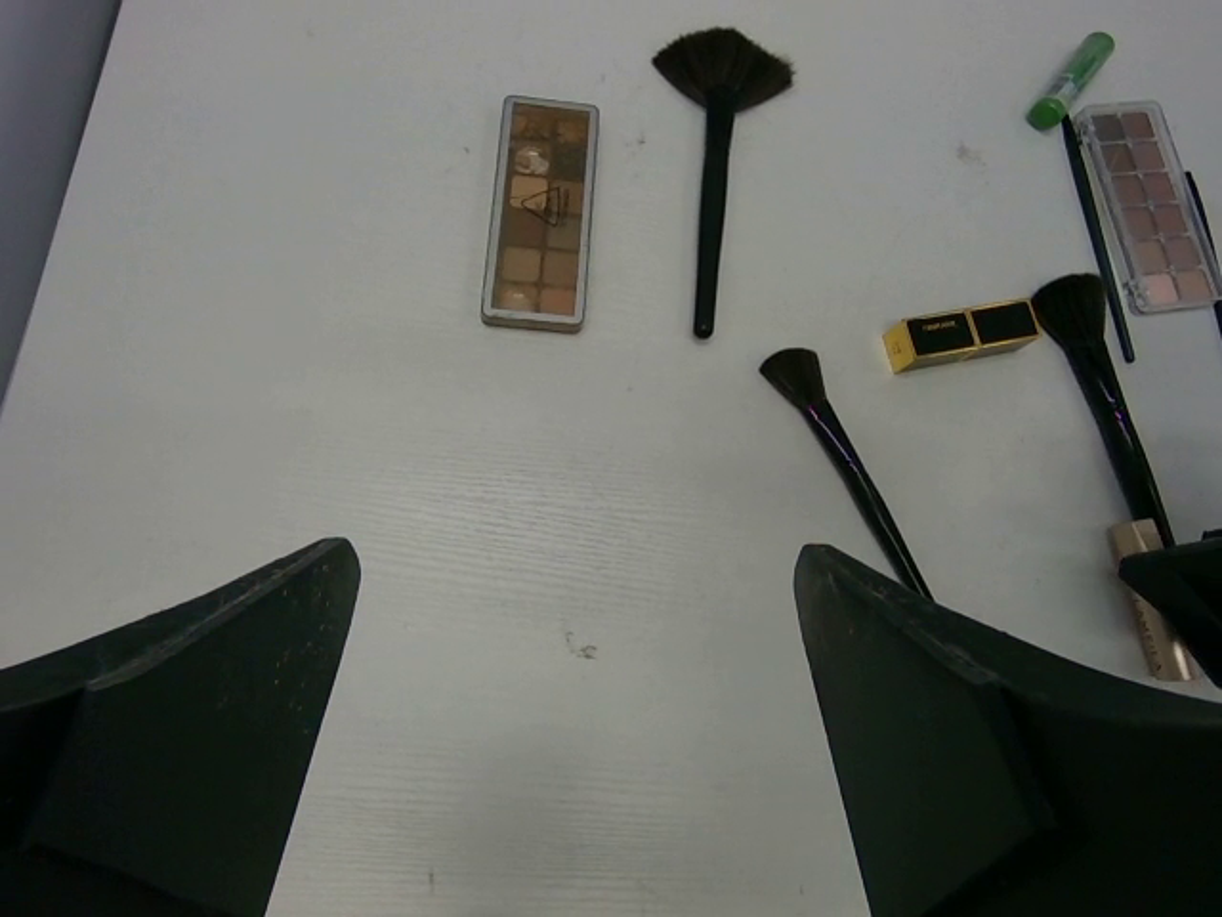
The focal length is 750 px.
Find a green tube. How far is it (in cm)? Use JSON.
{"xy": [1051, 109], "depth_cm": 42.0}
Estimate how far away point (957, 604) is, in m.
0.364
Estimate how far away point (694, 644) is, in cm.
34.9
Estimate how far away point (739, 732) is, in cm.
34.2
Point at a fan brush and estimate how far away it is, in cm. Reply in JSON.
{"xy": [1072, 306], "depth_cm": 39.5}
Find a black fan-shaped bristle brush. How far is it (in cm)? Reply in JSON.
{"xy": [718, 67], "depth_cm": 41.4}
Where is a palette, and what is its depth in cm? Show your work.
Position in the image: (545, 163)
Edge pixels: (494, 209), (589, 219)
Apparent span = sqrt((589 - 494)^2 + (219 - 209)^2) = 96 px
Actual span: about 4.9 cm
Depth = focal length * actual span / apparent span = 750 * 4.9 / 96 = 38.3 cm
